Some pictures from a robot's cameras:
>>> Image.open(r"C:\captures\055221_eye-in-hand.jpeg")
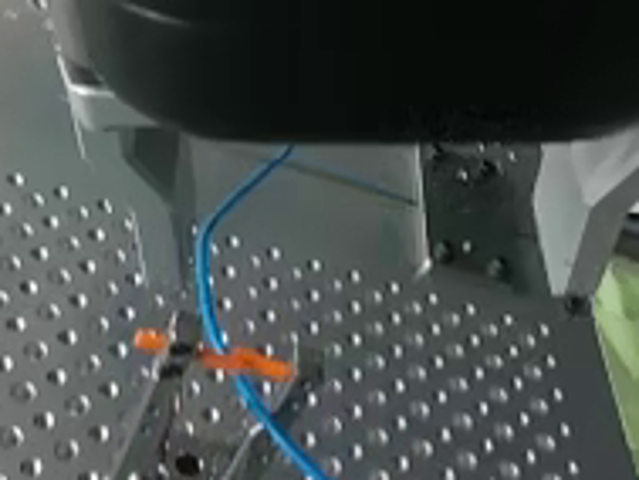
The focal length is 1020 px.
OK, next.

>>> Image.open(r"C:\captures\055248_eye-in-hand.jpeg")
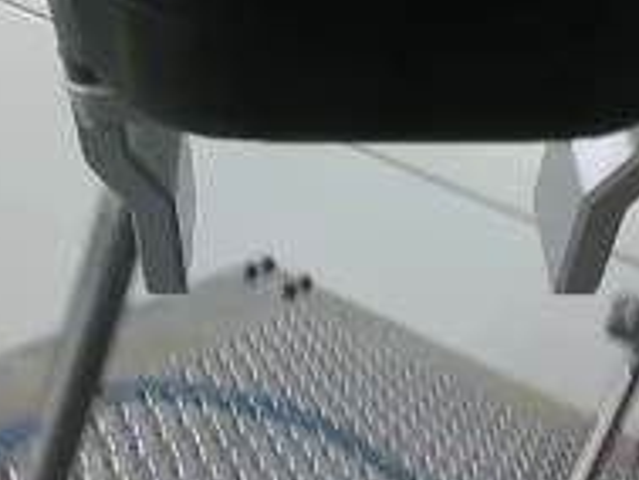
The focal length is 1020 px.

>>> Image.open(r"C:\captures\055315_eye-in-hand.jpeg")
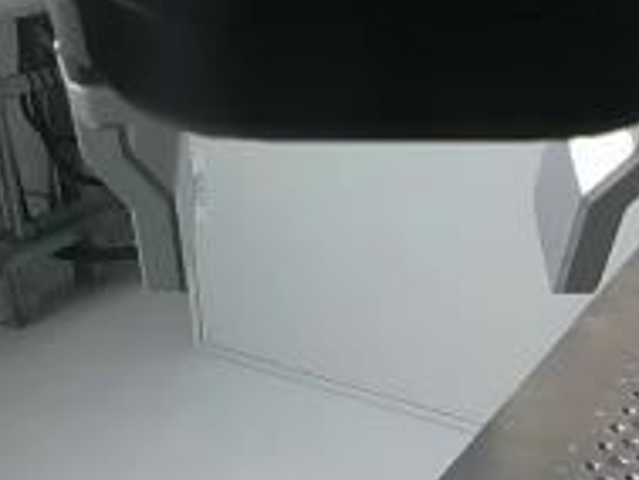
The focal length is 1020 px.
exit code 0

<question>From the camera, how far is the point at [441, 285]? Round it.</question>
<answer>166 cm</answer>
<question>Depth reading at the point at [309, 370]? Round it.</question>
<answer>189 cm</answer>
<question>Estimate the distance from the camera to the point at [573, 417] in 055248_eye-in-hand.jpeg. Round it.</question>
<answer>65 cm</answer>
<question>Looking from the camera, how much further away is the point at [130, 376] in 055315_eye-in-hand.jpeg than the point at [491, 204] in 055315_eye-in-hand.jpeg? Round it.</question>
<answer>41 cm</answer>
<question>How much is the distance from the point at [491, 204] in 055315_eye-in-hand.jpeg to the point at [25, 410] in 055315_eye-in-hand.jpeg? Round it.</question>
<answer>93 cm</answer>
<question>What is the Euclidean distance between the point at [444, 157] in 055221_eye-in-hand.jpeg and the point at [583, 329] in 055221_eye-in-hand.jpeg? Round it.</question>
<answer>12 cm</answer>
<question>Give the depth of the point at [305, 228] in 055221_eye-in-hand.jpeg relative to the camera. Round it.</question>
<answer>50 cm</answer>
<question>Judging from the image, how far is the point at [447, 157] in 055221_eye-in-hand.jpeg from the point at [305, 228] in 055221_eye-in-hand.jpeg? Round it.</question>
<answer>12 cm</answer>
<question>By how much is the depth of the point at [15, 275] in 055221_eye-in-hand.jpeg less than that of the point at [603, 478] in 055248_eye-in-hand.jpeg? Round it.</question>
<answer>17 cm</answer>
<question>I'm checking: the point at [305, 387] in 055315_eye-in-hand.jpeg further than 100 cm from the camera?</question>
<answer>yes</answer>
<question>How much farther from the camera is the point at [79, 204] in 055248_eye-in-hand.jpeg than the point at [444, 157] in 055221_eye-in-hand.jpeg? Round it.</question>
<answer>74 cm</answer>
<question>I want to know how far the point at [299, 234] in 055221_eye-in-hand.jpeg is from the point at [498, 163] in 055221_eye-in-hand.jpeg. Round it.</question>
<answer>16 cm</answer>
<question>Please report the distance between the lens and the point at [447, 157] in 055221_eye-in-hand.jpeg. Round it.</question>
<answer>57 cm</answer>
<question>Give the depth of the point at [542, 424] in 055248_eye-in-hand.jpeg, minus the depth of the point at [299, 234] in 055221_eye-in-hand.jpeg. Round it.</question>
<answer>13 cm</answer>
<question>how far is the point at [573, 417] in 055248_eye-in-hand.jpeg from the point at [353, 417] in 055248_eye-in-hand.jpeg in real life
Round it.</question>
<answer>19 cm</answer>
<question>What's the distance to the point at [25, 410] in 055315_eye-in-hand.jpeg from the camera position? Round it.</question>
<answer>186 cm</answer>
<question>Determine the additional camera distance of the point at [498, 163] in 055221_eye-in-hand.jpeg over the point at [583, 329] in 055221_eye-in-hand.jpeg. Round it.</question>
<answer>8 cm</answer>
